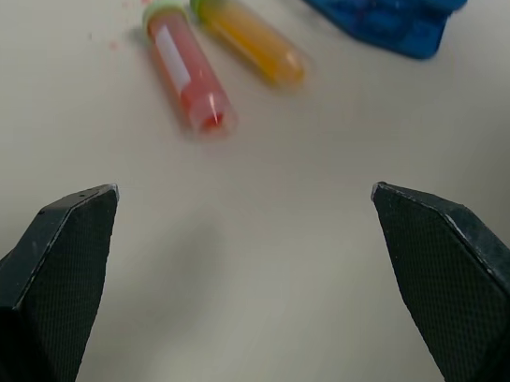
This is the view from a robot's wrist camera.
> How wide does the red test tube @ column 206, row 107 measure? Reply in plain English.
Something like 1.2 in.
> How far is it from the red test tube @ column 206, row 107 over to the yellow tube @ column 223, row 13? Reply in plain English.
It's about 3.9 in.
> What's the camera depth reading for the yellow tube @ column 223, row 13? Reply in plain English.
11.0 in from the camera.
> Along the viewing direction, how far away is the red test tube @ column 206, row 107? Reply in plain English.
Looks like 8.8 in.
